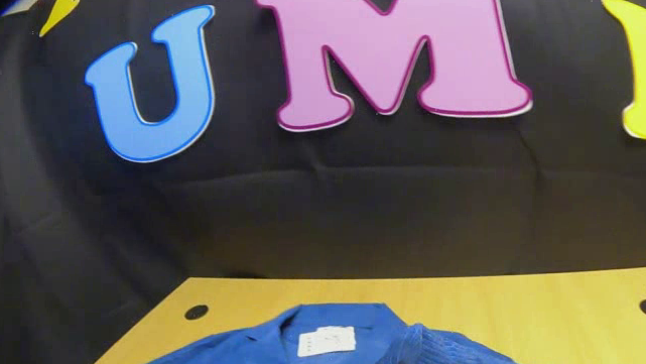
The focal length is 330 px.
In this picture, how far from the camera is the point at (x=112, y=186) in cm? -> 64.9 centimeters
Tell me which of the point at (x=243, y=217) and the point at (x=381, y=42) sits nearer to the lens. -> The point at (x=381, y=42)
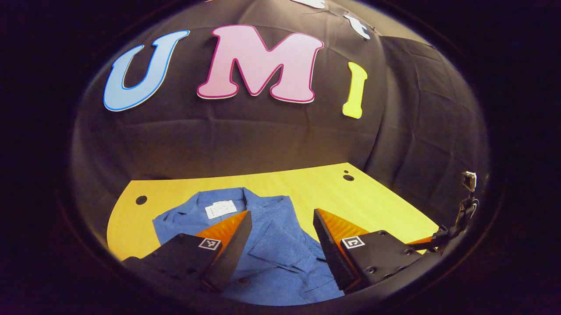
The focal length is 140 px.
In this picture, how far from the camera is the point at (x=316, y=95) in cm? -> 42.3 centimeters
Tell me which of the point at (x=201, y=253) and the point at (x=226, y=195) sits nearer to the lens. -> The point at (x=201, y=253)
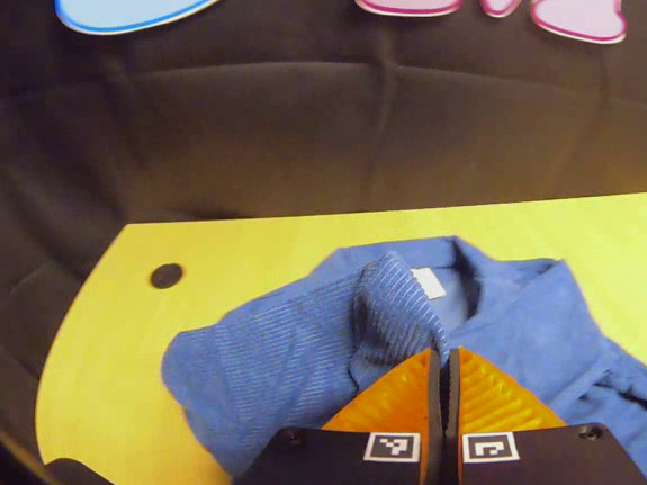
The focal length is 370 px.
In this picture, how far from the camera is the point at (x=199, y=80) in cm? -> 37.7 centimeters
Tell me which of the point at (x=369, y=142) and the point at (x=304, y=16) sits nearer to the lens. -> The point at (x=304, y=16)
